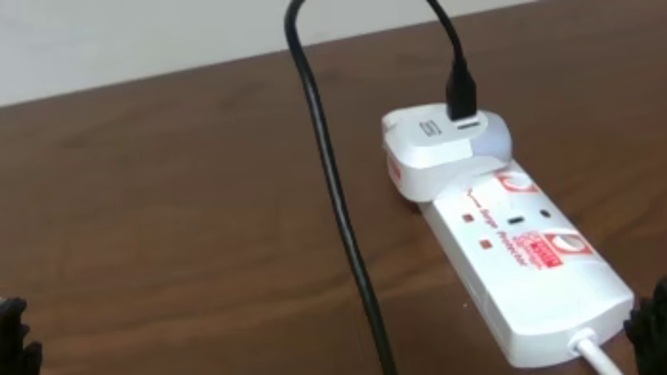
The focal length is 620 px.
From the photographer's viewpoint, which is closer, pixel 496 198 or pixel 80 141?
pixel 496 198

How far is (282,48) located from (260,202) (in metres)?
0.25

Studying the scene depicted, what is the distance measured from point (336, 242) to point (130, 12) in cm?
33.7

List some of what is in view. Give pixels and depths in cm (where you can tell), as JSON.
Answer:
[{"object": "charger", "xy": [349, 240]}, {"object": "white adapter", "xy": [441, 149], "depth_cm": 34.2}, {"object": "socket", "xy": [530, 257], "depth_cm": 31.1}]

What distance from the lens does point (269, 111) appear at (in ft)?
1.70

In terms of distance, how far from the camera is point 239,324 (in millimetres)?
333

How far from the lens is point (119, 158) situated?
19.06 inches

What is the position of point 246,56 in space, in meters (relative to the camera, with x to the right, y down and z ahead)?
(-0.088, -0.134, 0.617)

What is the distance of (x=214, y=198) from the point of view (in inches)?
16.78

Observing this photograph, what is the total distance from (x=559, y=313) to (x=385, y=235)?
0.389 feet

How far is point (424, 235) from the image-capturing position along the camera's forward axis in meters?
0.37

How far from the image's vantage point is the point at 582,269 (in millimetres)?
303

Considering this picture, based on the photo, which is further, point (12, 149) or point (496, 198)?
point (12, 149)

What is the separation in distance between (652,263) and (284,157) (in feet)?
0.81

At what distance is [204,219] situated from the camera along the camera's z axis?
41.0 centimetres

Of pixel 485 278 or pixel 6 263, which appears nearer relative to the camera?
pixel 485 278

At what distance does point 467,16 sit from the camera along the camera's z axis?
2.091 feet

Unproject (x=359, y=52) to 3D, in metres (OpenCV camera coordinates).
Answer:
(0.025, -0.131, 0.590)
